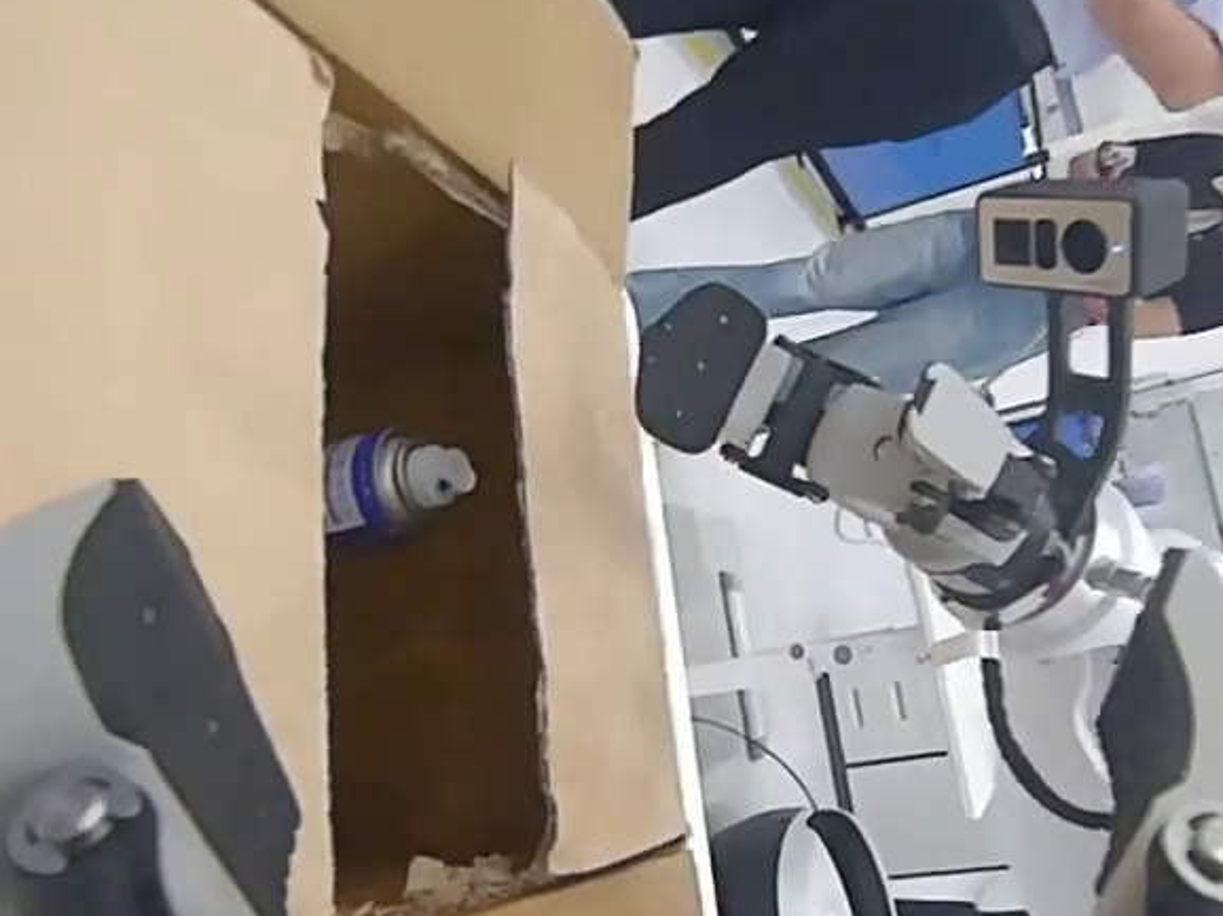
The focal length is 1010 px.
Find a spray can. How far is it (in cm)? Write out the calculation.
Position in the image: (384, 485)
Endpoints: (399, 430), (399, 536)
Span in pixels = 536 - 430 = 106 px
True span ~ 3.9 cm
Depth = focal length * true span / span in pixels = 1010 * 3.9 / 106 = 37.2 cm
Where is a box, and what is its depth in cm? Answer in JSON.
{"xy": [178, 96], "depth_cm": 21.9}
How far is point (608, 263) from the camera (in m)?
0.432
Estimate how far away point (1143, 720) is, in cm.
10.4
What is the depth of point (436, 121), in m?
0.324
